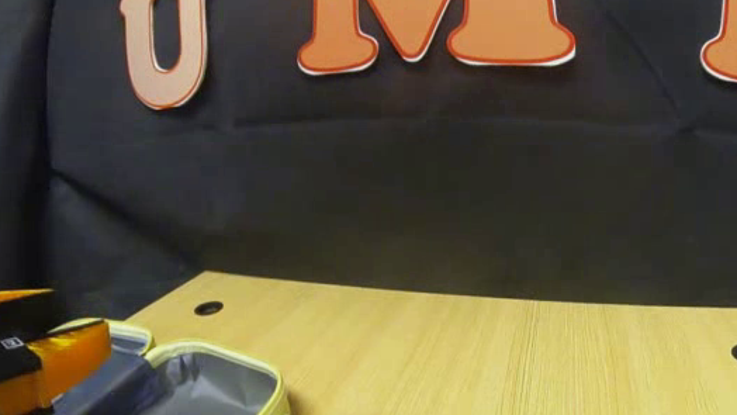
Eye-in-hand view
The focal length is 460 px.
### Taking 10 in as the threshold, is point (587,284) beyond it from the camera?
Yes.

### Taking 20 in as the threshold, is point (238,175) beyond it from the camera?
Yes.

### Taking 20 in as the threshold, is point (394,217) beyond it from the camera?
Yes.

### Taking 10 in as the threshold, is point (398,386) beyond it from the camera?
Yes.

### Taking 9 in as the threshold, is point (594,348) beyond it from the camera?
Yes.

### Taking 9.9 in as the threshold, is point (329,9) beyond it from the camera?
Yes.

